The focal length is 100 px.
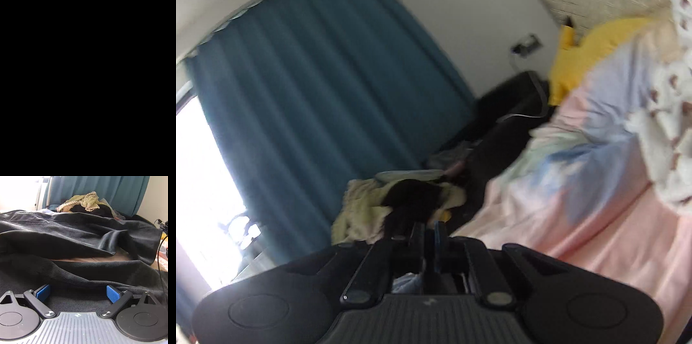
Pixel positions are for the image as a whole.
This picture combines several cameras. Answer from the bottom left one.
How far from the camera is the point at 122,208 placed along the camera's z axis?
1.493 meters

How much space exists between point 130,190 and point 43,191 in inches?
56.67

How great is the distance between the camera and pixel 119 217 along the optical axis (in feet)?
4.389

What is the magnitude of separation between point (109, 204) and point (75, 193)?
22.70 inches

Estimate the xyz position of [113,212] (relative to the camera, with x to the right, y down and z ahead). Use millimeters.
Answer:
(404, -645, 1169)

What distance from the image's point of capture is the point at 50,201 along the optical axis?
115.0cm

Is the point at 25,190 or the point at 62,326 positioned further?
the point at 25,190

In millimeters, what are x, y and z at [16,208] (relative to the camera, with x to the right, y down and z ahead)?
(-1045, -836, 1090)

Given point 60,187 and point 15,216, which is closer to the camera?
point 15,216

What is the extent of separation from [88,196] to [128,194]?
876 millimetres

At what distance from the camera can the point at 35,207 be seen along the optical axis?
3.294 feet

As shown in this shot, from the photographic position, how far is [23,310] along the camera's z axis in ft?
0.177

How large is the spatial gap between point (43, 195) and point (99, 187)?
0.843m

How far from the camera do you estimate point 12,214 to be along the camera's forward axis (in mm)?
253

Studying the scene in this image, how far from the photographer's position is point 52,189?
103.9 centimetres

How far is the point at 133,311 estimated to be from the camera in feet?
0.192

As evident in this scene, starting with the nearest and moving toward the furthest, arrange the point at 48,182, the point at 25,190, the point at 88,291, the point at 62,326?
the point at 62,326 < the point at 88,291 < the point at 48,182 < the point at 25,190

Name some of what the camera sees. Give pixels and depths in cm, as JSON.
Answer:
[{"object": "teal curtain", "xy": [105, 191], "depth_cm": 122.8}, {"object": "cream knit blanket", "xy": [87, 200], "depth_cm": 102.7}]
